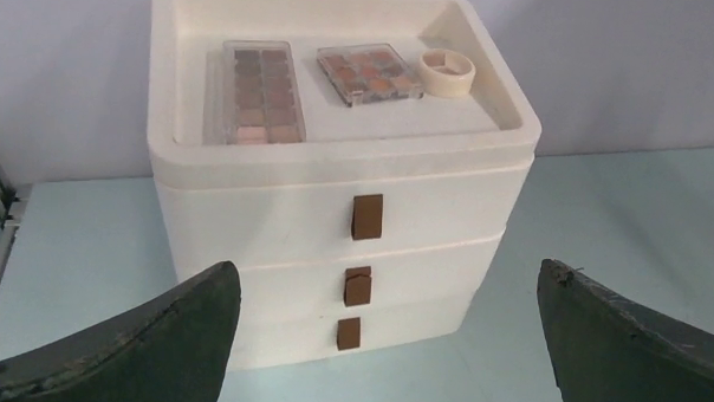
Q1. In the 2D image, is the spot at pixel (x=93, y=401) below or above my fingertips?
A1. In the 2D image, the spot at pixel (x=93, y=401) is below the fingertips.

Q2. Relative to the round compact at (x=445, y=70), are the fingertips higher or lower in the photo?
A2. The fingertips are lower in the photo.

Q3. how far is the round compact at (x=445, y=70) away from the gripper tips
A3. 29.8 centimeters, roughly.

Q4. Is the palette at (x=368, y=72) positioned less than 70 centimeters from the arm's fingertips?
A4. Yep

